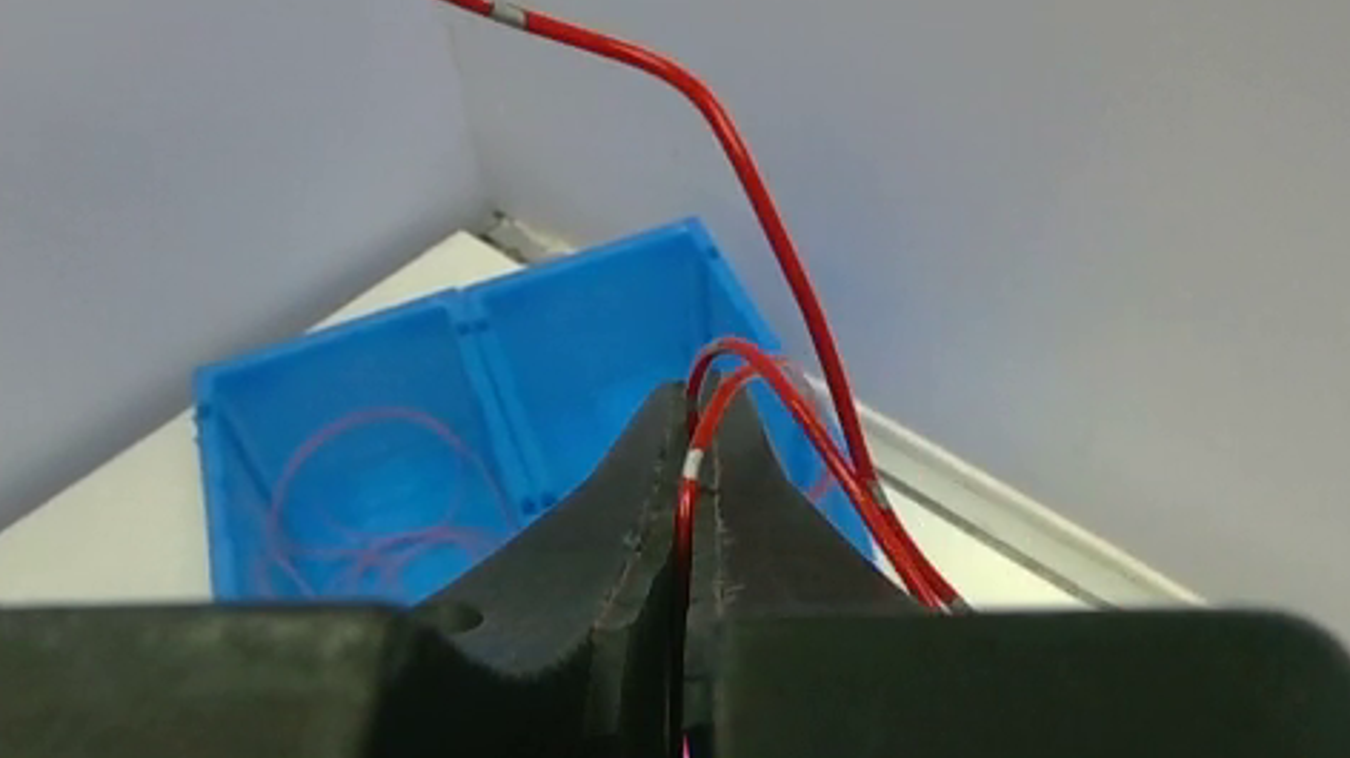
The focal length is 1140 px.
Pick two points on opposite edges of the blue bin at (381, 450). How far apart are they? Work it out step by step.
Actual span: about 30.7 cm
Edge pixels: (210, 516), (775, 338)
Apparent span = sqrt((775 - 210)^2 + (516 - 338)^2) = 592 px
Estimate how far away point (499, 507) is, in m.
0.678
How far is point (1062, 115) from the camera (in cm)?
52.3
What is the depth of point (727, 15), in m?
0.632
